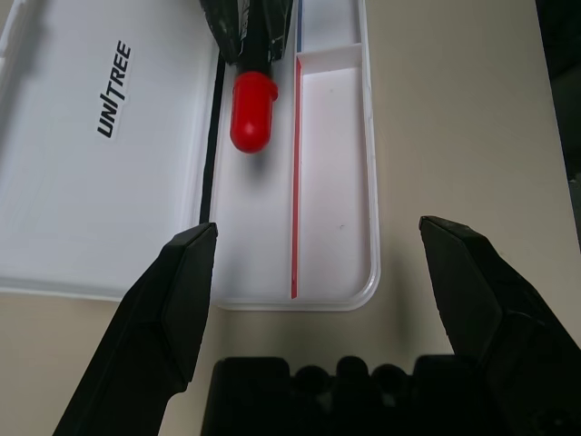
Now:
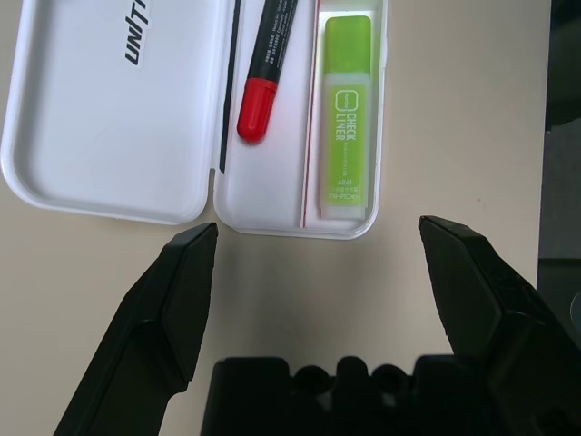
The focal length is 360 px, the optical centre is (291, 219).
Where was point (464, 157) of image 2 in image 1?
[474, 206]
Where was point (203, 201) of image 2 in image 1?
hidden
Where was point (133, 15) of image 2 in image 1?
[109, 92]
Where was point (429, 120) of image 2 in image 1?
[429, 170]
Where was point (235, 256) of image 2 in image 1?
[223, 338]
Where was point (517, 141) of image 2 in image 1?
[533, 183]
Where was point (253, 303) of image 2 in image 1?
hidden
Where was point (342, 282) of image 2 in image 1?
hidden
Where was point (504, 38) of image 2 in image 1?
[497, 81]
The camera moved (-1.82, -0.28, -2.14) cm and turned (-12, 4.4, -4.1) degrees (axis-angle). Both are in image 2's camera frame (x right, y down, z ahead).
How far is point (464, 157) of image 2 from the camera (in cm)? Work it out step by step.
In image 1: (474, 206)
Lens distortion: small
Corrected for the turn = (474, 206) rotated by (12, -4.4, 4.1) degrees = (448, 143)
Parallax in x = 448 - 464 = -16 px
Pixels from centre = 448 - 291 = 157 px
Depth = (focal length * move right - pixels from centre * move ahead) / parallax = (360 * (-1.82) - 157 * (-2.14)) / (-16) = (-655.2 - (-335.98)) / (-16) = -319.22 / (-16) = 20.0 cm
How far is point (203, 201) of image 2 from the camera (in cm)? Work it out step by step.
In image 1: hidden, so can't triangulate
Depth by eye ≈ 19.4 cm
